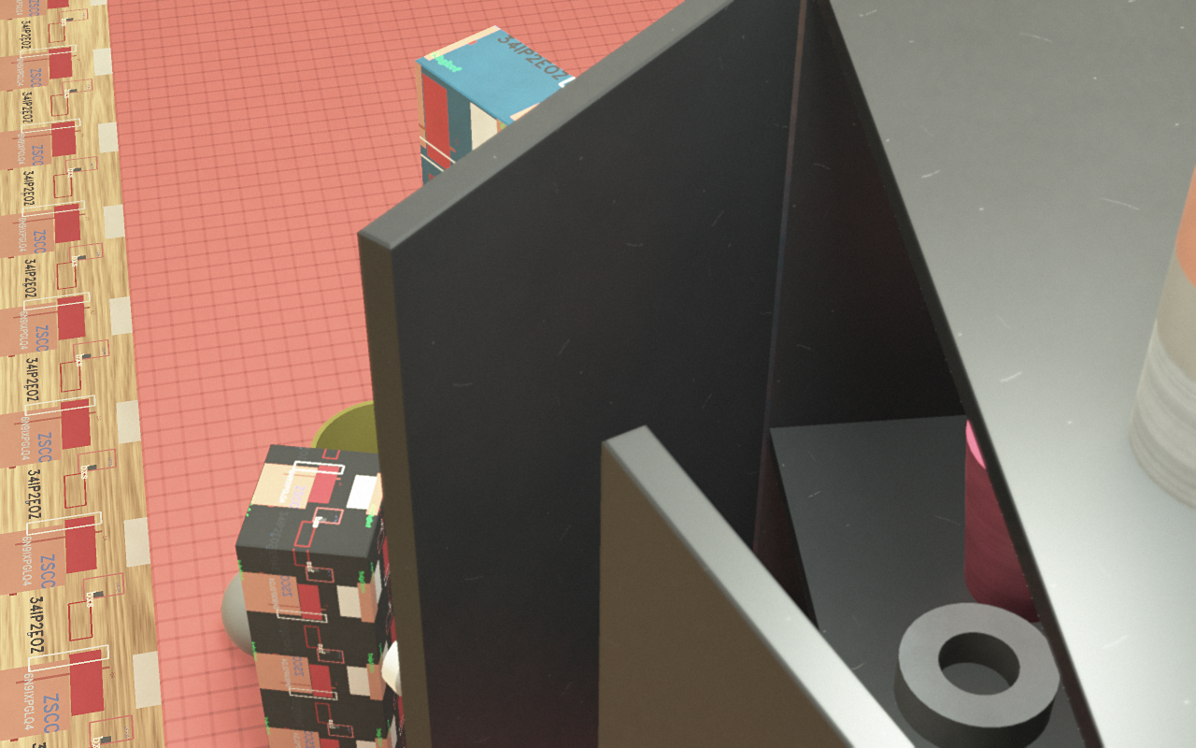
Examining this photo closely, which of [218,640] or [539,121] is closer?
[539,121]

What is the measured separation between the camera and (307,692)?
38.26 inches

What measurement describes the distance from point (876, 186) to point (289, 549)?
0.320m

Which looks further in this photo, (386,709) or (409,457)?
(386,709)

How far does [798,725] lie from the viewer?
1.554ft

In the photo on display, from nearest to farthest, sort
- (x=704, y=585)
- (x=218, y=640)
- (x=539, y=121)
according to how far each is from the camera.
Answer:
1. (x=704, y=585)
2. (x=539, y=121)
3. (x=218, y=640)

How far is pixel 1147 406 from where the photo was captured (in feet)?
1.679

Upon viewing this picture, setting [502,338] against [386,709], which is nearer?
[502,338]

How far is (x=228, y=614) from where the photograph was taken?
42.74 inches

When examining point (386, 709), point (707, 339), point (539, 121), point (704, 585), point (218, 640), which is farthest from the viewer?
point (218, 640)

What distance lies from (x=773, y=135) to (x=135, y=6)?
3.309 ft

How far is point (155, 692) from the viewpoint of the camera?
2.051 metres

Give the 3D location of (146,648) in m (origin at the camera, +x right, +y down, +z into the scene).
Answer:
(-0.488, 0.297, 2.095)

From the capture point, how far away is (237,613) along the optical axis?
1.080 metres

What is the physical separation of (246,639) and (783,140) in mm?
471

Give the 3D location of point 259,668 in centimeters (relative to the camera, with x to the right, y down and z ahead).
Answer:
(-16.8, 14.6, 96.3)

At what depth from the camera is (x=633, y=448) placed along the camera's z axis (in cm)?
52.6

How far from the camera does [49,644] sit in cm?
209.8

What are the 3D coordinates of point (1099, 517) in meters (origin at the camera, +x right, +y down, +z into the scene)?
(0.131, 0.038, 0.507)

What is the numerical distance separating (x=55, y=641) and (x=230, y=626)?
3.592 ft

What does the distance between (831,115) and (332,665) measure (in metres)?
0.379

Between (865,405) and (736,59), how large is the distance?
0.221 meters

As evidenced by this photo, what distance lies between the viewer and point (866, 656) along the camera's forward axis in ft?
2.584
